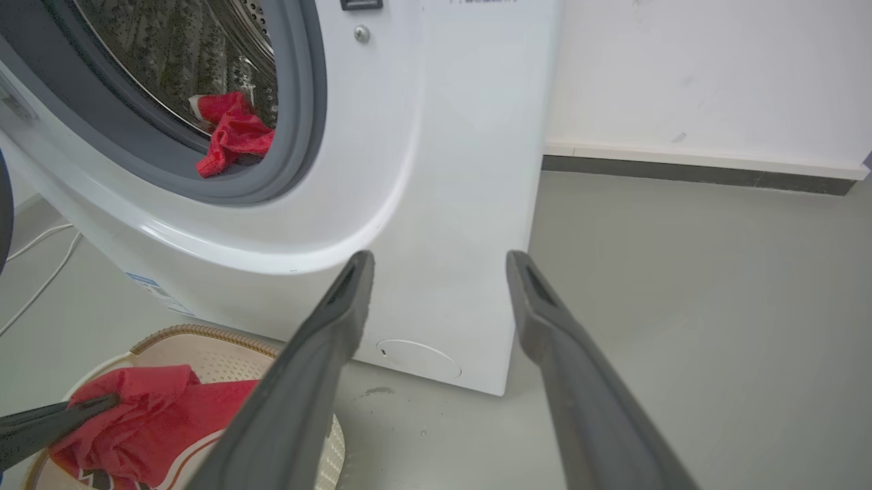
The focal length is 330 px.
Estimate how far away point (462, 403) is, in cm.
48.3
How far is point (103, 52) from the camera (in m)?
0.345
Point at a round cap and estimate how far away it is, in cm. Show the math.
Pixel: (419, 357)
Edge pixels: (377, 346), (461, 372)
Size in pixels = √((461 − 377)² + (372 − 346)²) = 88 px
Actual size ≈ 11.5 cm
Depth = focal length × actual size / size in pixels = 330 × 11.5 / 88 = 43.1 cm
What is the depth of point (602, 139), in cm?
77.1
